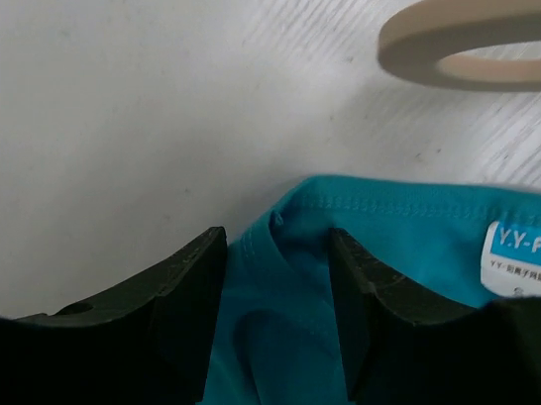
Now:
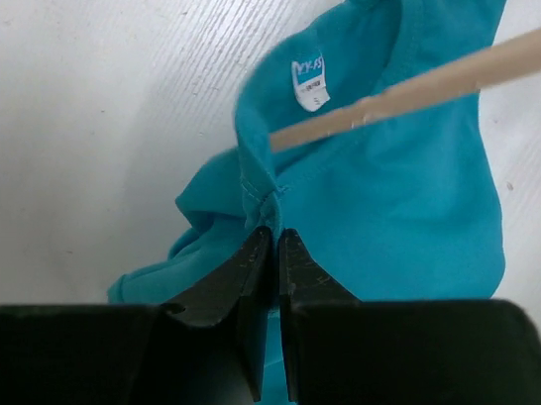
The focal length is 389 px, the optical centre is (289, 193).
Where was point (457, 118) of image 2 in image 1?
out of view
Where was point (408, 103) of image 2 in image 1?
out of view
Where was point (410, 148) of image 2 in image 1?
out of view
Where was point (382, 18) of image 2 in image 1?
out of view
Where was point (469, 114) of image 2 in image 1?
out of view
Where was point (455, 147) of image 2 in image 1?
out of view
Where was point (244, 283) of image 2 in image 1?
on the gripper
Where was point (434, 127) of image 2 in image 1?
out of view
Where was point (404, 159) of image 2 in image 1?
out of view
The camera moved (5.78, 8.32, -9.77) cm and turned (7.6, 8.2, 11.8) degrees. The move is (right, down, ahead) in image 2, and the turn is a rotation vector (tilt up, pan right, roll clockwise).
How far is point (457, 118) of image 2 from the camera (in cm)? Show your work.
In image 1: out of view, so can't triangulate
Depth ~ 24.6 cm
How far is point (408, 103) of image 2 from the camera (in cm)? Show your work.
In image 1: out of view, so can't triangulate
Depth ~ 14.1 cm
